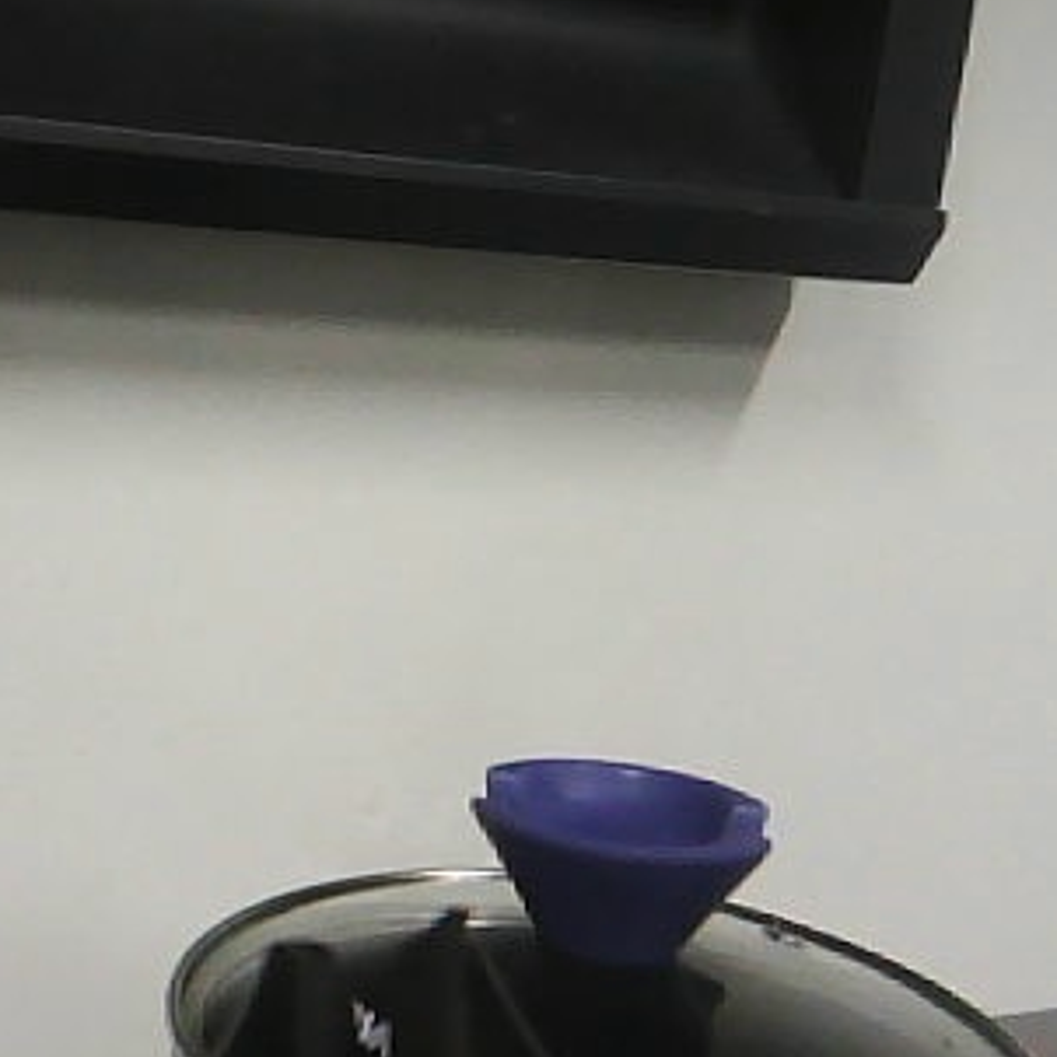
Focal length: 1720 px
Prompt: If an editor dragged the two together until they overlapped, respecting occlusion by depth, which of the black range hood @ (659,33) or the rounded violet-blue plastic knob @ (621,852) would get covered?
Response: the black range hood

Prompt: Suppose a laser rangefinder on the camera measures both. Which reflection returns sooner, the rounded violet-blue plastic knob @ (621,852) or the black range hood @ (659,33)?
Response: the rounded violet-blue plastic knob

